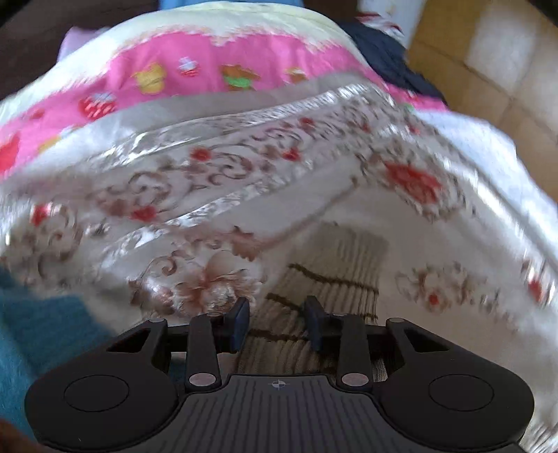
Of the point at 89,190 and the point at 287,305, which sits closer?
the point at 287,305

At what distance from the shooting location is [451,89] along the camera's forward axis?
4.249 feet

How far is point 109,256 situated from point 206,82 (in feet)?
0.878

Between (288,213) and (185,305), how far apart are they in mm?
123

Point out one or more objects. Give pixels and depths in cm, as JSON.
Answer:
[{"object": "striped garment", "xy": [327, 279], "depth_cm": 17.4}, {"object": "pink printed cloth", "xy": [209, 70], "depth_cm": 29.7}]

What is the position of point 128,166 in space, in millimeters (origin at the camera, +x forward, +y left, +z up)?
(213, 145, 71)

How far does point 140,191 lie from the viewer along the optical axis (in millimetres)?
202

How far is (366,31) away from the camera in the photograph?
0.587 meters

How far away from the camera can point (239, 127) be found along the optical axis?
11.64 inches

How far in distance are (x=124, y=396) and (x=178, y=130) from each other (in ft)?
0.877

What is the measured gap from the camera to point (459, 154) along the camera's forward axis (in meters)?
0.343

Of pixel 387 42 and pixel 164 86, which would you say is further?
pixel 387 42

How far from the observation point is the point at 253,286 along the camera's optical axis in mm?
165

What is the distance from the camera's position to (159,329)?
7.8 centimetres

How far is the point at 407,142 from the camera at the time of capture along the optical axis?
0.365 m

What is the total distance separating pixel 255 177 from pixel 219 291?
13.1cm

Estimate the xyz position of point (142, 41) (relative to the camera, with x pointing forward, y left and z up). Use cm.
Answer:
(24.9, 19.5, 28.1)

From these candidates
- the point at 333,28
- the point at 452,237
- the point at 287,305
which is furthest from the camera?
the point at 333,28
